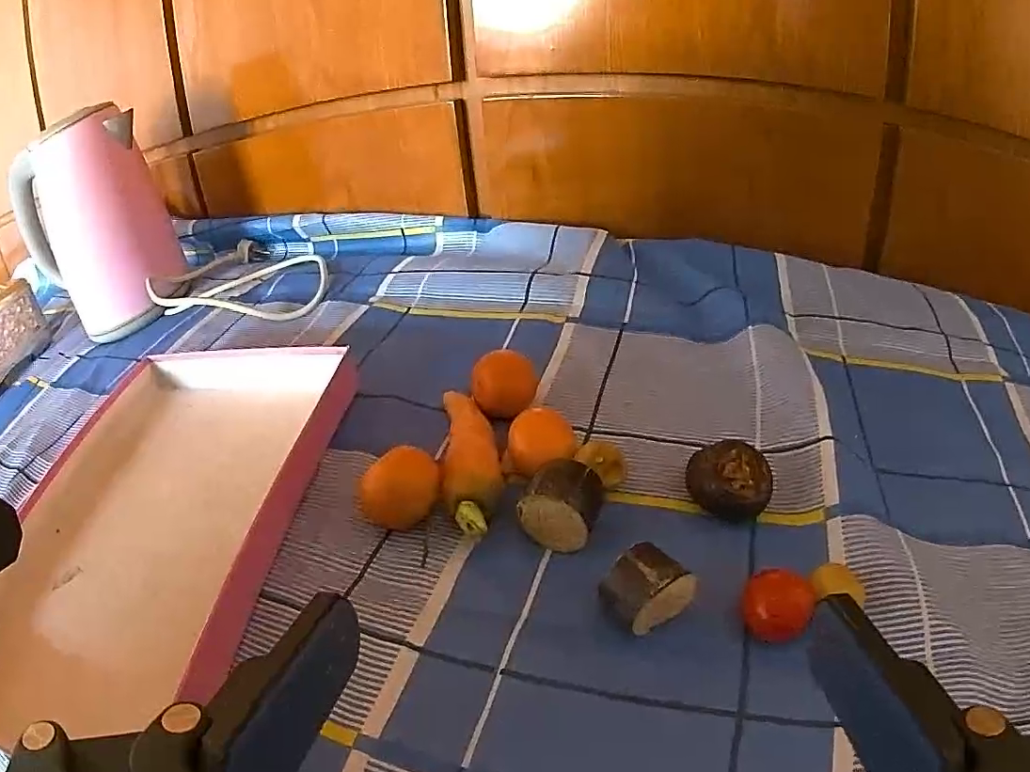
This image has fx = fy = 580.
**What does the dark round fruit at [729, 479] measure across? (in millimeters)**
43 mm

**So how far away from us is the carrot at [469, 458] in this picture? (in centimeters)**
27.7 cm

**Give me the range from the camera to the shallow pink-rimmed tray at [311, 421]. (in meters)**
0.293 m

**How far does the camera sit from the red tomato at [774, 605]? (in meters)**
0.213 m

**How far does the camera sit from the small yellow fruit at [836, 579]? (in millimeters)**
218 mm

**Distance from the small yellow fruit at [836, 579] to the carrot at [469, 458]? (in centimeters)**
17.7 cm

